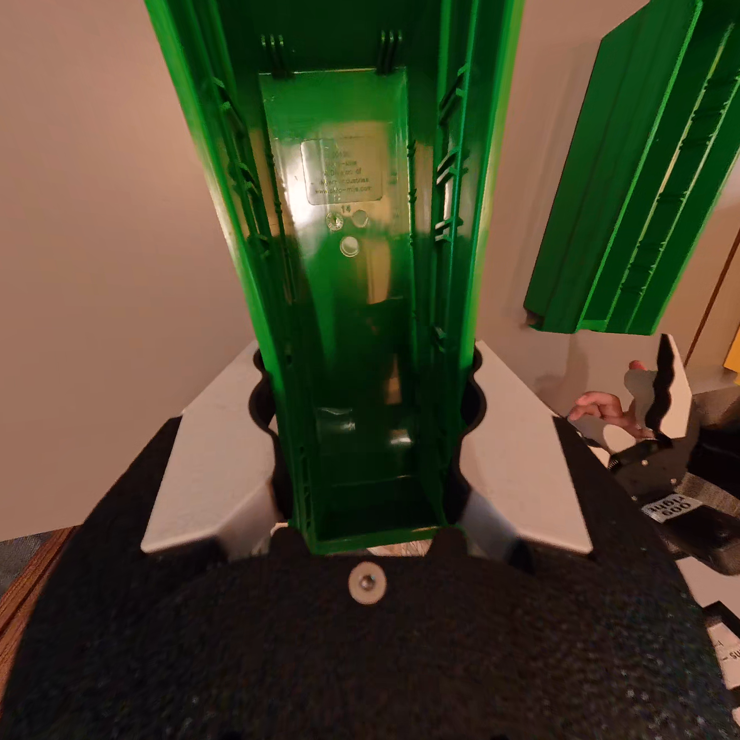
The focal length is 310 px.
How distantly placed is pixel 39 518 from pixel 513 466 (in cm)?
59.7

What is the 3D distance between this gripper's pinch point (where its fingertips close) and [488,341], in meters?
0.320

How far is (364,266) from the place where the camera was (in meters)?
0.180

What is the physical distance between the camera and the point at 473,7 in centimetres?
9.7

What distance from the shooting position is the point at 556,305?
0.350 meters

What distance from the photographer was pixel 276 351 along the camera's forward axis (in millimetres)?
115

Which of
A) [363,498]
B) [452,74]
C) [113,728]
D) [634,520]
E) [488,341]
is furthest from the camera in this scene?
[488,341]

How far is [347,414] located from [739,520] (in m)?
0.327

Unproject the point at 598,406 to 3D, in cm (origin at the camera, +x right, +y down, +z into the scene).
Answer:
(27.3, 4.4, 37.1)

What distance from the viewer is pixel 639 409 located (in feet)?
1.068

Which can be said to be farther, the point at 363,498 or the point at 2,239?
the point at 2,239

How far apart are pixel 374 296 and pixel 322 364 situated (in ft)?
0.175

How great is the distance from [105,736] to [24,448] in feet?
1.626

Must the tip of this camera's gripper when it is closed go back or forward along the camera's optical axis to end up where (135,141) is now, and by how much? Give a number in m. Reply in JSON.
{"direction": "forward", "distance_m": 0.115}

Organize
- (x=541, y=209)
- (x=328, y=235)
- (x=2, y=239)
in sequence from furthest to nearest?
(x=541, y=209) > (x=2, y=239) > (x=328, y=235)

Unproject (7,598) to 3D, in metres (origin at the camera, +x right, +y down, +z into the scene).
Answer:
(-0.769, 0.484, 0.658)

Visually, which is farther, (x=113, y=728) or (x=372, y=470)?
(x=372, y=470)

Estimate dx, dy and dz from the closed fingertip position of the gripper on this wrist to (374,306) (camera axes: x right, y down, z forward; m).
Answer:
(0.002, -0.024, 0.036)

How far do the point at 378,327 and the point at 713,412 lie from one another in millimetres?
1135

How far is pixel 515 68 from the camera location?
11.78 inches

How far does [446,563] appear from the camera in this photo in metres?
0.053

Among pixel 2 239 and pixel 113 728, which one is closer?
pixel 113 728

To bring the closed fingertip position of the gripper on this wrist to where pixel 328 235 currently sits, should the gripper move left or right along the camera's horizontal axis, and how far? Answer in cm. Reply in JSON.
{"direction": "left", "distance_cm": 2.3}

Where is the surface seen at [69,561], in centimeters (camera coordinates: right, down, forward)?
(-5.5, 3.5, 5.6)

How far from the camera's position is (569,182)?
13.33 inches

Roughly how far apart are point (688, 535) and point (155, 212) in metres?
0.547

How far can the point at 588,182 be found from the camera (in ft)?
1.025
